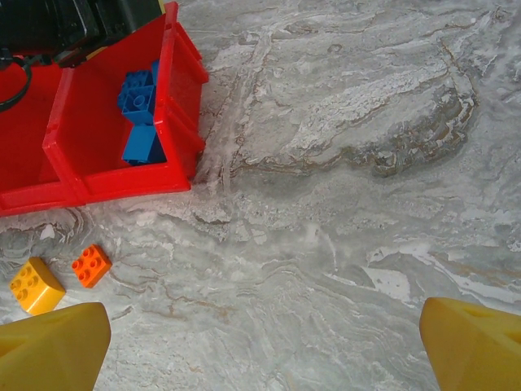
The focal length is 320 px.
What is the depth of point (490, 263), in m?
0.219
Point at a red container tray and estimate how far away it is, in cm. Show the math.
Pixel: (87, 129)
Endpoints: (48, 156), (201, 86)
Apparent span = √((201 − 48)² + (156 − 86)²) = 168 px
Physical span ≈ 16.5 cm
Depth = focal length × physical span ÷ apparent span = 320 × 16.5 ÷ 168 = 31.4 cm
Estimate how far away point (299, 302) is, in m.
0.250
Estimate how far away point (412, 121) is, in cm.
27.3
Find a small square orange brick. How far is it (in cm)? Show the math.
Pixel: (91, 266)
Endpoints: (78, 278), (104, 252)
Apparent span = √((104 − 78)² + (278 − 252)²) = 37 px
Physical span ≈ 3.5 cm
Depth = focal length × physical span ÷ apparent span = 320 × 3.5 ÷ 37 = 30.3 cm
